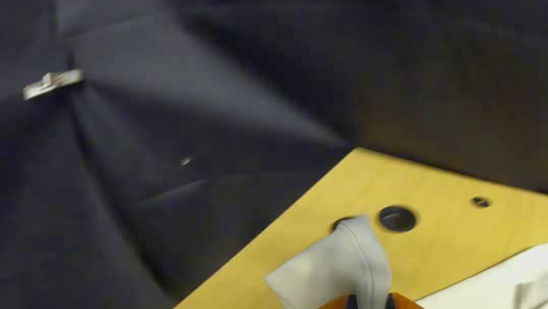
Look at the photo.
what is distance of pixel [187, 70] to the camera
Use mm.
507
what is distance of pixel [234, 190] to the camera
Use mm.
609
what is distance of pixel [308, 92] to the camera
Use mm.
457
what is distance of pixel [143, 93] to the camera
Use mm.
516
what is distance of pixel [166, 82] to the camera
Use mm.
513
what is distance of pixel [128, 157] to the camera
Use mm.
557
